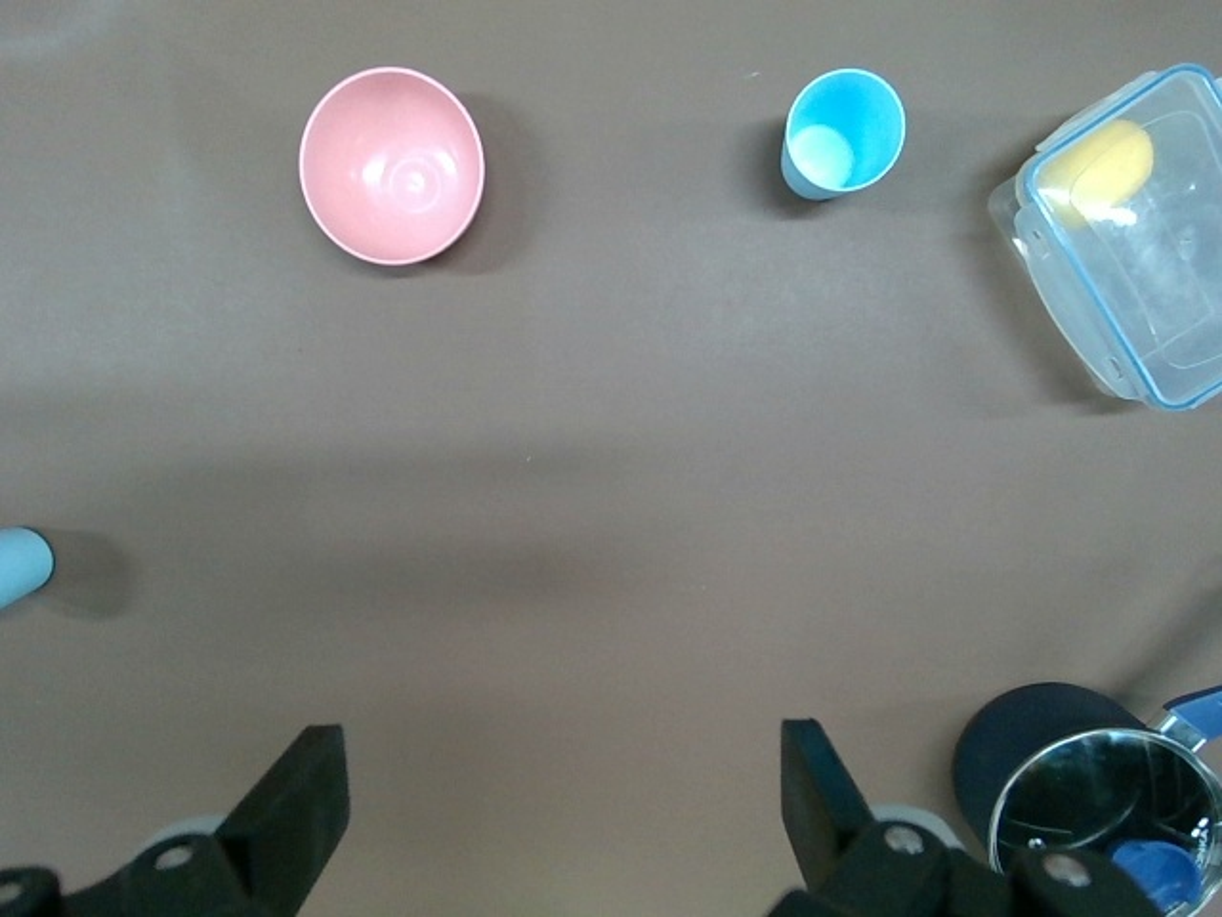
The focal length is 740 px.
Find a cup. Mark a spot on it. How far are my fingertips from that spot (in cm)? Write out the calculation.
Where the fingertips would meet: at (567, 730), depth ≈ 16.4 cm
Cup: at (846, 119), depth ≈ 53.0 cm
Forward = object depth − fingertip depth = 53.0 − 16.4 = 36.6 cm
Right of the fingertips ≈ 17.8 cm
Down from the fingertips ≈ -30.7 cm
Total distance = √(forward² + right² + down²) = √(36.6² + 17.8² + (-30.7)²) = 51.0 cm
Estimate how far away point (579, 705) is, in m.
0.632
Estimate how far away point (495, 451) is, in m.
0.605
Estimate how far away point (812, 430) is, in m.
0.587
